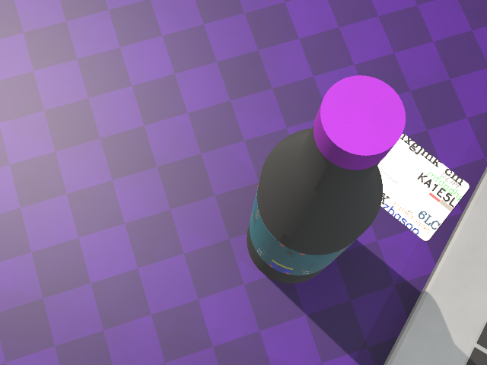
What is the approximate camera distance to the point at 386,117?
230mm

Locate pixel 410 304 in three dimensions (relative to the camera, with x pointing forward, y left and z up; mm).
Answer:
(443, -112, -82)

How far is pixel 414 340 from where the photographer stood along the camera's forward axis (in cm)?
42.5

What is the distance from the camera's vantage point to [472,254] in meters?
0.442

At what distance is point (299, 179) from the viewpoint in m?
0.282

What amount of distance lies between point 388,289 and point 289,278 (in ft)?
0.240

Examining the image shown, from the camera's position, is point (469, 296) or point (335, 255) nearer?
point (335, 255)

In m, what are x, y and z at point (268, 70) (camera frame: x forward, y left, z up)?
(0.486, -0.018, 0.083)

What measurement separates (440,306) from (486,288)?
0.112 feet

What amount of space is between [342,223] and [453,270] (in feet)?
0.580

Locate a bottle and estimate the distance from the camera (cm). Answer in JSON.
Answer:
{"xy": [324, 181], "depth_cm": 26.3}

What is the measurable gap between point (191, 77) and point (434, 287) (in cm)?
22.5

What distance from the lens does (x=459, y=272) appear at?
43.9 cm

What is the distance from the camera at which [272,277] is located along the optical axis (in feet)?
1.435

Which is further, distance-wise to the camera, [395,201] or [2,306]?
[395,201]

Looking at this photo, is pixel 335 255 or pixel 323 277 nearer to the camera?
pixel 335 255

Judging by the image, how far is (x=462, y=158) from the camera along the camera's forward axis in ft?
1.553

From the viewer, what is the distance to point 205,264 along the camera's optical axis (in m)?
0.445
